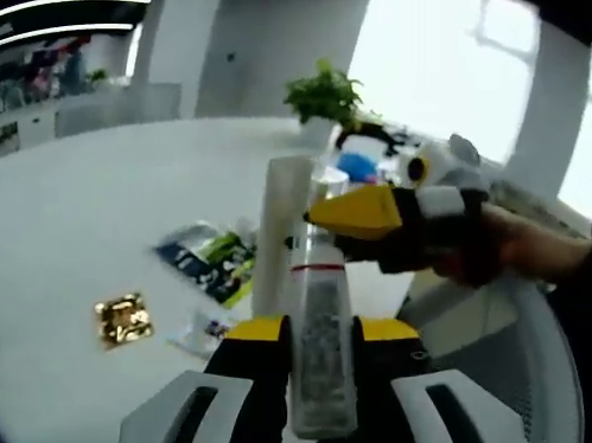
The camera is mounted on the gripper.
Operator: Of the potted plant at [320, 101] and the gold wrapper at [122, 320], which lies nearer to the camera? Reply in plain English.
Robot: In this photo, of the potted plant at [320, 101] and the gold wrapper at [122, 320], the one closer to the camera is the gold wrapper.
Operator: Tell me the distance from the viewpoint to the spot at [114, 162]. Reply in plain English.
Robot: The range from the camera to the spot at [114, 162] is 52.5 cm.
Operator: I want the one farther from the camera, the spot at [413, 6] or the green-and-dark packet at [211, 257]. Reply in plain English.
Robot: For the spot at [413, 6] versus the green-and-dark packet at [211, 257], the deeper object is the spot at [413, 6].
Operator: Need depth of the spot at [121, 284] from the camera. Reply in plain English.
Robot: The z-distance from the camera to the spot at [121, 284] is 24.9 cm.
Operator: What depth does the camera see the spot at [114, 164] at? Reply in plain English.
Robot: The distance from the camera to the spot at [114, 164] is 51.7 cm.
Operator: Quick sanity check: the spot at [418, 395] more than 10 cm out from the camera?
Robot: No
